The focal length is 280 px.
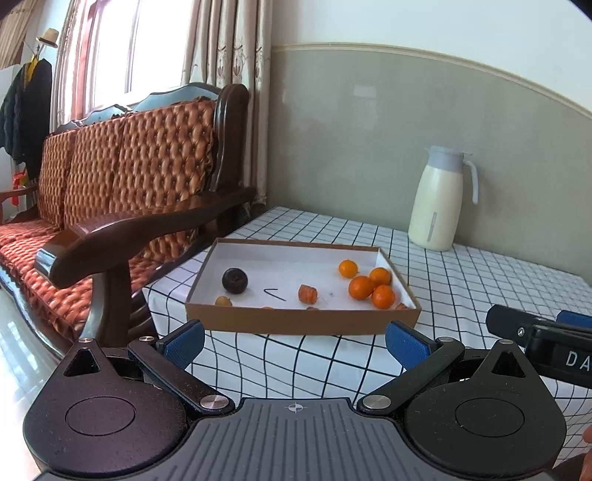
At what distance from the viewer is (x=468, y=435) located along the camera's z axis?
43 millimetres

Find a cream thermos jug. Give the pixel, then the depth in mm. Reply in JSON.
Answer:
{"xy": [438, 207], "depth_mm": 633}

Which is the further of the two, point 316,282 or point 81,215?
point 81,215

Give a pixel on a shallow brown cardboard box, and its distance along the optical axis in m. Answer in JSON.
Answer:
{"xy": [296, 323], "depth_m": 0.366}

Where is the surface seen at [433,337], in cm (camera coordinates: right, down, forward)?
(21.4, 12.7, 37.9)

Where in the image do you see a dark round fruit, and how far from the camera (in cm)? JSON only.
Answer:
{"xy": [234, 281], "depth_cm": 43.8}

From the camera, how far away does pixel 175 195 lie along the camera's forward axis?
2.568 feet

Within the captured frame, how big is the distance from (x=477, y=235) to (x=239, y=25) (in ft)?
3.40

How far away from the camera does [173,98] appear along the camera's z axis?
2.610 ft

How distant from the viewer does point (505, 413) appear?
4.5 cm

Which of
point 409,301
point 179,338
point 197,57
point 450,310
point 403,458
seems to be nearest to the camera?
point 403,458

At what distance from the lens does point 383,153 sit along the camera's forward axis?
0.77m

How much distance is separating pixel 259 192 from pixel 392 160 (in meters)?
0.45

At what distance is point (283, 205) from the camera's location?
3.108 feet

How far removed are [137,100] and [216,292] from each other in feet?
3.94

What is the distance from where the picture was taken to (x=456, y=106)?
62.3cm

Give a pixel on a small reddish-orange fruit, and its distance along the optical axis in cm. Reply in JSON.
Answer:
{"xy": [308, 293], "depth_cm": 42.9}

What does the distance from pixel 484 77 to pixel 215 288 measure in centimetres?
91.3

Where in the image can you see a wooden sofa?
(122, 207)

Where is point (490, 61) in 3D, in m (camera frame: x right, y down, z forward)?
(0.594, -0.591, 0.520)

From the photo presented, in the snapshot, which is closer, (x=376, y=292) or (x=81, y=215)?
(x=376, y=292)

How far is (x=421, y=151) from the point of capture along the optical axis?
0.72 m
